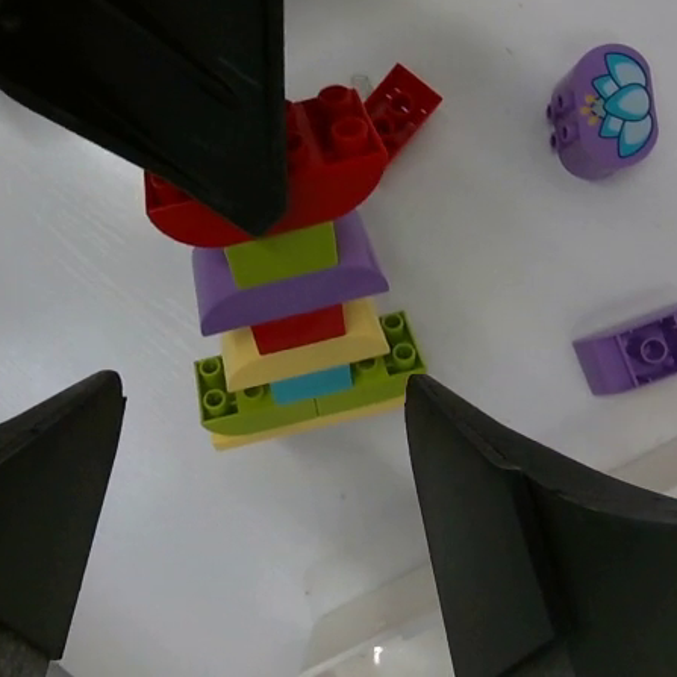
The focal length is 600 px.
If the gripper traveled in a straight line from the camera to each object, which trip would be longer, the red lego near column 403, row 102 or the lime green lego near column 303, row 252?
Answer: the red lego
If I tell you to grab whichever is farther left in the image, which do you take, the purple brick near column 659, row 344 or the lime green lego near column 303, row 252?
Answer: the lime green lego
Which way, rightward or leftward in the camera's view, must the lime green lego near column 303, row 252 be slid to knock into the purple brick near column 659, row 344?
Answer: rightward
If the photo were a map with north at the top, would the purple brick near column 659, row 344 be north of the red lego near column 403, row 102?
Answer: no
